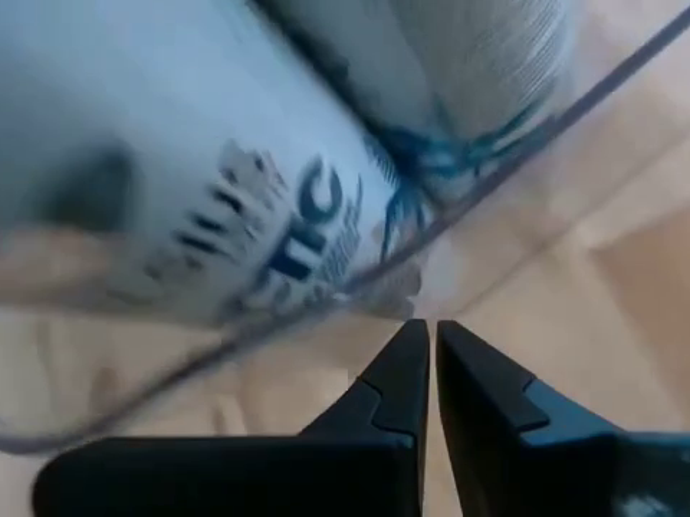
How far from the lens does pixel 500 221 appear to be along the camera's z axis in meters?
0.15

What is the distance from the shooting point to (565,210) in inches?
5.53

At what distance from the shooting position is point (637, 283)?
127 mm

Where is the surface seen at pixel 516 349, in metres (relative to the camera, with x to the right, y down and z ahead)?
(0.053, 0.028, 0.138)

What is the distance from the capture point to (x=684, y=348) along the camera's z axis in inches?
4.68

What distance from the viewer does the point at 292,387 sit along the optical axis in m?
0.17

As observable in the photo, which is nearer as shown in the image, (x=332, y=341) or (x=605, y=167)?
(x=605, y=167)

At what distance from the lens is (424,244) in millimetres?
159

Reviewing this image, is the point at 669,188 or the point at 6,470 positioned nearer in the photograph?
the point at 669,188

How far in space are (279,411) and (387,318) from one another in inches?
2.05

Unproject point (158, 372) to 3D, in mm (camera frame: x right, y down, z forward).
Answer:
(-75, 47, 198)

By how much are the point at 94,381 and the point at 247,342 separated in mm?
81

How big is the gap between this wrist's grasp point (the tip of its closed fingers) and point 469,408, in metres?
0.03

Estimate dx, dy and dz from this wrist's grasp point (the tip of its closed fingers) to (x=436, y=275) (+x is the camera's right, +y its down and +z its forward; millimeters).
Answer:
(9, -13, 47)

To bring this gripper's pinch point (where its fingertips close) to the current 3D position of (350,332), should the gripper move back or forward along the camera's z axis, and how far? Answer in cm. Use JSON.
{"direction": "forward", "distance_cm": 5.7}

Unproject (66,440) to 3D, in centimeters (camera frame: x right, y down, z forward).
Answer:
(-11.9, 7.9, 21.3)

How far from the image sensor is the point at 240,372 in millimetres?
181

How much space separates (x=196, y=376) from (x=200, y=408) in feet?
0.04

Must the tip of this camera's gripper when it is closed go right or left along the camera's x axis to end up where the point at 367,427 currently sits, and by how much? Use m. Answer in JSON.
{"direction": "left", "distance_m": 0.019}

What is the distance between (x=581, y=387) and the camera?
0.13 meters

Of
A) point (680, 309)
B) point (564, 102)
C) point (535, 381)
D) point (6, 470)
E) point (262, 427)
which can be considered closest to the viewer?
point (535, 381)

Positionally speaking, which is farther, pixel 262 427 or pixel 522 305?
pixel 262 427

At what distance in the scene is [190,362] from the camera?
0.19 metres

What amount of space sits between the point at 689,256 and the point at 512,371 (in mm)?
87

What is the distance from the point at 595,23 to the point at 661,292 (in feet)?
0.30

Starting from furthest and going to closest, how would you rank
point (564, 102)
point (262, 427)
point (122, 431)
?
1. point (122, 431)
2. point (262, 427)
3. point (564, 102)
